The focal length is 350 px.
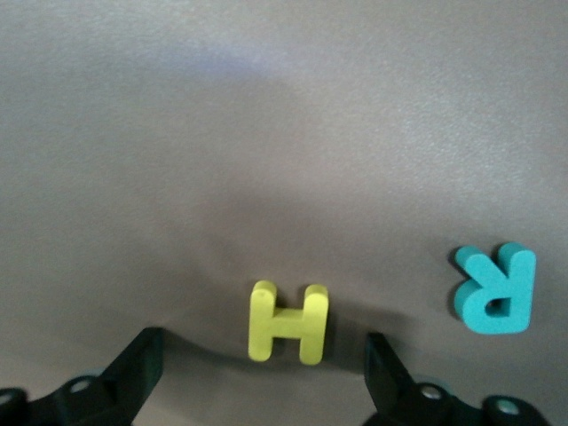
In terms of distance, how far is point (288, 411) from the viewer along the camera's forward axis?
15.0cm

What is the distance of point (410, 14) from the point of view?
110 millimetres

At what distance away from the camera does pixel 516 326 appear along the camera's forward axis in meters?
0.131

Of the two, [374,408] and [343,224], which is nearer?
[343,224]

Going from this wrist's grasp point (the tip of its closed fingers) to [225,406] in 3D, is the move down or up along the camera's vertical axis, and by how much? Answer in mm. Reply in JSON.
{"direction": "down", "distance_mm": 21}

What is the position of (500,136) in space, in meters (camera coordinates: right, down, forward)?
(0.075, -0.028, 0.119)

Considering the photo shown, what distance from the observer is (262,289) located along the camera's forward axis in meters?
0.129

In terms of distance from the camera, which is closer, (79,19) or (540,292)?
(79,19)

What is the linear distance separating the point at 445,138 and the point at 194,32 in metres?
0.093

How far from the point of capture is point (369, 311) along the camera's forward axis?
0.137 meters

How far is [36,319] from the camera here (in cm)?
14.0

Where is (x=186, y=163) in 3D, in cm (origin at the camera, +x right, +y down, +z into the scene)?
(-3.6, -1.9, 12.3)

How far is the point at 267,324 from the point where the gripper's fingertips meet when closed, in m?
0.039

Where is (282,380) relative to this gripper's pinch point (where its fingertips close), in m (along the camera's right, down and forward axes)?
(0.009, 0.008, -0.018)

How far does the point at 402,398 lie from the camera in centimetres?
10.1

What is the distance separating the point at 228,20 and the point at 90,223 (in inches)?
3.48

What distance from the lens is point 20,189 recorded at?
12.6 cm

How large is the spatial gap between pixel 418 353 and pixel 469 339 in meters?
0.022

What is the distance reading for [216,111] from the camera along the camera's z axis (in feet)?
0.389

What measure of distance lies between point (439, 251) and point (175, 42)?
4.73 inches

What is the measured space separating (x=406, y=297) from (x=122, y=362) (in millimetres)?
108

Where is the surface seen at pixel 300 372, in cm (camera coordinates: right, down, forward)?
(0.6, 6.6, 14.5)

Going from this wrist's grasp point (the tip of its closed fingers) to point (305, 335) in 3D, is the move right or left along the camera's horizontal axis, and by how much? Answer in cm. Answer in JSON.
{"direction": "right", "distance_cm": 1.8}

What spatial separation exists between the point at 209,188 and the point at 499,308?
121mm

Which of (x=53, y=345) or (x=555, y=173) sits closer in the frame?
(x=555, y=173)
